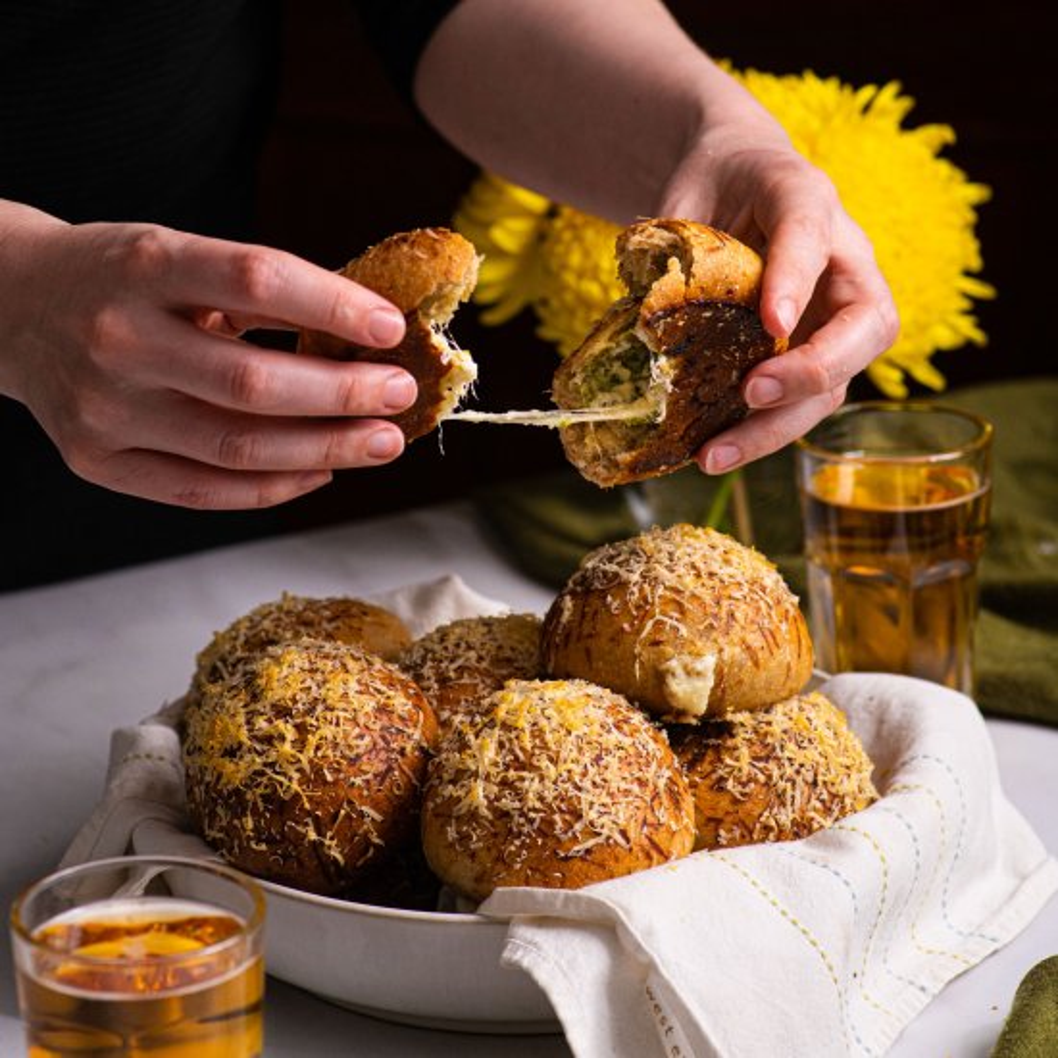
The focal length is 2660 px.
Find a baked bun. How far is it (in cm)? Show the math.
Pixel: (680, 626)
Edge pixels: (551, 608), (810, 643)
Apparent size = √((810 - 551)² + (643 - 608)²) = 261 px
True size ≈ 8.7 cm
Depth = focal length × true size / apparent size = 2660 × 8.7 / 261 = 88.7 cm
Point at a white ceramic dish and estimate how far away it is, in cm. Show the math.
Pixel: (387, 955)
Edge pixels: (133, 847), (556, 1024)
Apparent size = √((556 - 133)² + (1024 - 847)²) = 459 px
True size ≈ 14.1 cm
Depth = focal length × true size / apparent size = 2660 × 14.1 / 459 = 81.7 cm
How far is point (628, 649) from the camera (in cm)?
87.3
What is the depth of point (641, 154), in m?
1.11
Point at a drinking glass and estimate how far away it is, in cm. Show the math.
Pixel: (897, 537)
Edge pixels: (893, 403), (897, 672)
Apparent size = √((897 - 893)² + (672 - 403)²) = 269 px
True size ≈ 10.8 cm
Depth = focal length × true size / apparent size = 2660 × 10.8 / 269 = 106.8 cm
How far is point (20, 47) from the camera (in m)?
1.14
